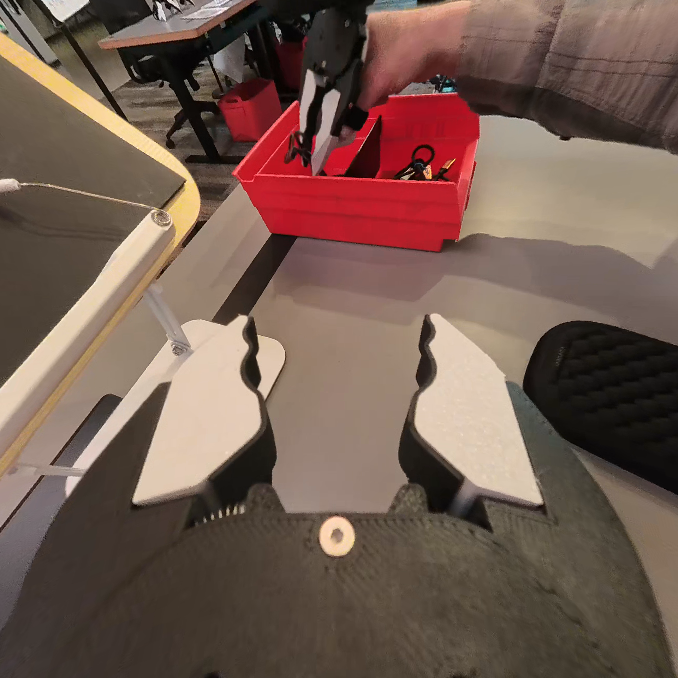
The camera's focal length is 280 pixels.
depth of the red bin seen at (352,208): 36.0cm
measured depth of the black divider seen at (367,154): 41.9cm
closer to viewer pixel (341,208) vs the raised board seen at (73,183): the raised board seen at (73,183)
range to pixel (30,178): 17.8cm
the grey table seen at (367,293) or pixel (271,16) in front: the grey table seen at (367,293)
